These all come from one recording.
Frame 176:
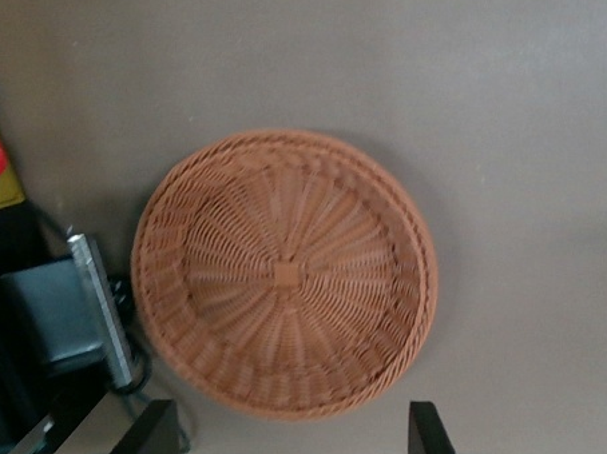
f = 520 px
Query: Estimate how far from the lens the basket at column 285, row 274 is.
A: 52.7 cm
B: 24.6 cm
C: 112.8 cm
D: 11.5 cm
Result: A
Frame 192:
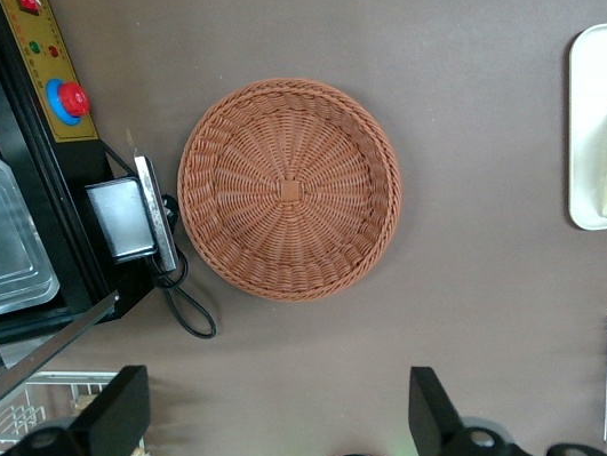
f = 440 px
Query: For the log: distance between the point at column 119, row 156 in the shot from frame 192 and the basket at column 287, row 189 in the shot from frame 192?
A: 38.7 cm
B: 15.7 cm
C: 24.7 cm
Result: C
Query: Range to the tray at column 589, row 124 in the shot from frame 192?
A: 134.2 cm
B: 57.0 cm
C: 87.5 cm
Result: B
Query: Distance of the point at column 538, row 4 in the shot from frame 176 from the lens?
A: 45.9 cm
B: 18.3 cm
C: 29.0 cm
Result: A
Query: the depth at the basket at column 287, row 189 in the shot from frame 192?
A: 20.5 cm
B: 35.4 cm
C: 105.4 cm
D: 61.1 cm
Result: D
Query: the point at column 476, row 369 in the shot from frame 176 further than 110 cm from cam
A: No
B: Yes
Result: A
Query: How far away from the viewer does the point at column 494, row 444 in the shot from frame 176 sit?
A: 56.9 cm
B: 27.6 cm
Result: A
